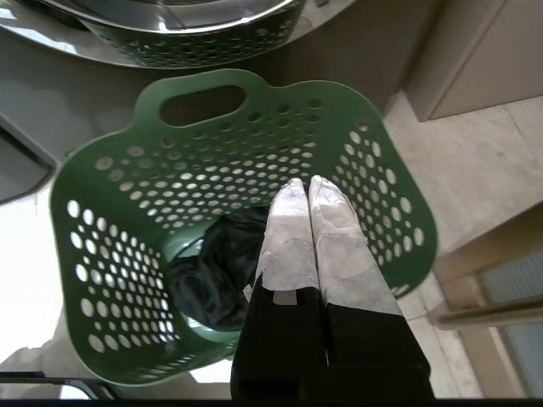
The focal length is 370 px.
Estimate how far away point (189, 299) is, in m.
0.619
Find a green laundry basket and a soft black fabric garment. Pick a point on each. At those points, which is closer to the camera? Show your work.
Green laundry basket: pixel (158, 177), depth ≈ 51.5 cm
Soft black fabric garment: pixel (211, 276), depth ≈ 60.0 cm
Comparison: 51.5 < 60.0
Closer: green laundry basket
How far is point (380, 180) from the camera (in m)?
0.459
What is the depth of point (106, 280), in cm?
47.5
